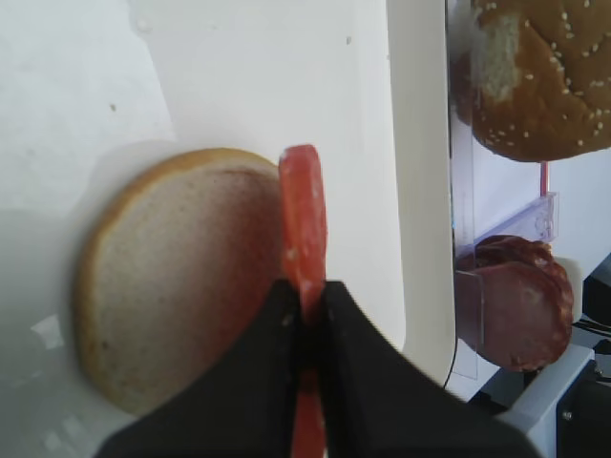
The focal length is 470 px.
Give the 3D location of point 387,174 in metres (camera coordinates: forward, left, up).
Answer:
(0.223, -0.038, 0.016)

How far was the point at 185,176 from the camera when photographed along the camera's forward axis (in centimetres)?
13.4

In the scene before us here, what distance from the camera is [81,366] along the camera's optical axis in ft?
0.439

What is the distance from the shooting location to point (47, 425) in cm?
12.9

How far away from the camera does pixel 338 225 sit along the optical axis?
7.99 inches

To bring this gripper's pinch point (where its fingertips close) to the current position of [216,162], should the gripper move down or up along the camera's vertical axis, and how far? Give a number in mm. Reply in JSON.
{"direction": "up", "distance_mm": 41}

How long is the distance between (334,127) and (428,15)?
6.4 cm

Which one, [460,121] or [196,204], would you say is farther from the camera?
[460,121]

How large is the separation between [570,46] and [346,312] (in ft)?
0.511

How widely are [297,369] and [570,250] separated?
15.57 inches

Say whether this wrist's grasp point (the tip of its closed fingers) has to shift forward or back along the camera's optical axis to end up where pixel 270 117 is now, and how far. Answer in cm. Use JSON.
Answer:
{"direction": "forward", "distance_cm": 4.9}

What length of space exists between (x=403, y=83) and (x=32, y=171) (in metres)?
0.155

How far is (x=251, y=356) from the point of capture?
8.0 centimetres

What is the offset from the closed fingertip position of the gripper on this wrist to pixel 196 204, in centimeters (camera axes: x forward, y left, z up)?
(1.7, 3.4, 2.9)

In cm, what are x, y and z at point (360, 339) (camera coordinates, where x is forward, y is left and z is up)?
(8.6, -1.0, -2.4)

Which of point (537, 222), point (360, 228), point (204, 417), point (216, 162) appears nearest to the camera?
point (204, 417)

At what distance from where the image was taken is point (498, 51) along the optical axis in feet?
0.662

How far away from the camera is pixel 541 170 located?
0.359 m

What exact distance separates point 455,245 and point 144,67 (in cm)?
16.2

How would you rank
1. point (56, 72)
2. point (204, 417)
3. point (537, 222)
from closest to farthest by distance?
point (204, 417) < point (56, 72) < point (537, 222)

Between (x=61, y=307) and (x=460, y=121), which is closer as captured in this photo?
(x=61, y=307)

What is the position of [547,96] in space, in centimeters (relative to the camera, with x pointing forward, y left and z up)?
(19.4, -9.9, 4.5)

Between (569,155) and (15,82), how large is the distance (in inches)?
8.19

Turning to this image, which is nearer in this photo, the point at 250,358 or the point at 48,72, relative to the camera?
the point at 250,358

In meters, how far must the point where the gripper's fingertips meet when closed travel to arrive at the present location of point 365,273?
0.102

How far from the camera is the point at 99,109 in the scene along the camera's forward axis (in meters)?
0.130

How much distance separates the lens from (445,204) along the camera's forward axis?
0.219 meters
